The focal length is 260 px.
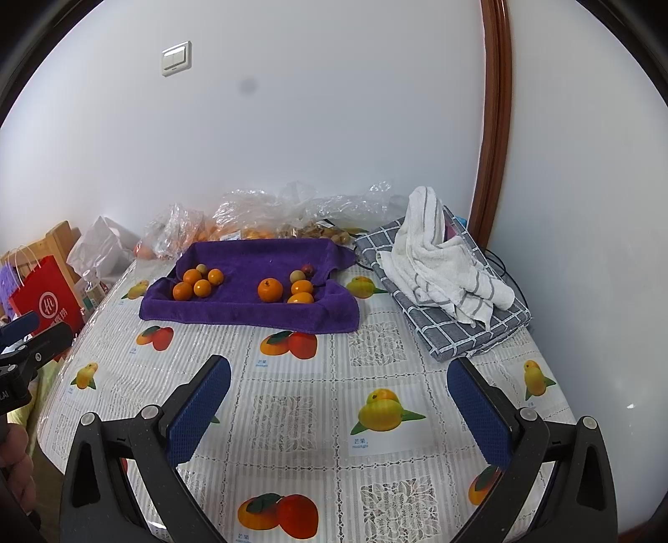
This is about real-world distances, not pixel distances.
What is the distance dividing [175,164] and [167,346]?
48.9 cm

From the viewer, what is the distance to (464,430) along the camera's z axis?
0.245 metres

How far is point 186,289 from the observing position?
0.412 metres

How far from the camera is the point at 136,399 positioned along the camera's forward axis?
0.256m

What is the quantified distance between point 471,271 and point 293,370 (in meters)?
0.310

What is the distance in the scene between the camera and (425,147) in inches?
21.33

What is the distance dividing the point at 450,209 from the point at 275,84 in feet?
1.816

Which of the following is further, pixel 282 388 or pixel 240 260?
pixel 240 260

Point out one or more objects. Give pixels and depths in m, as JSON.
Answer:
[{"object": "grey checked cloth", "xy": [445, 335], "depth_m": 0.335}, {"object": "purple towel", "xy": [251, 315], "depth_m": 0.378}]

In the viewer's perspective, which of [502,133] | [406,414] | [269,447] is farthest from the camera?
[502,133]

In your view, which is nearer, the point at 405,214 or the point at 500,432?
the point at 500,432

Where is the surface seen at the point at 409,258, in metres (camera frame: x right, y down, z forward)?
(0.120, -0.044, 0.424)

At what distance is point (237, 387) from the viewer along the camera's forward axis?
0.980 ft

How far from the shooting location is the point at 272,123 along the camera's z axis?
1.637 ft

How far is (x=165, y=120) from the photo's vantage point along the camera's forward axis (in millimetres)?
453

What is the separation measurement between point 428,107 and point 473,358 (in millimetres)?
551

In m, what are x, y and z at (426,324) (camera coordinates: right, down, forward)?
(0.124, 0.058, 0.351)

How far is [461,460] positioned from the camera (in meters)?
0.215
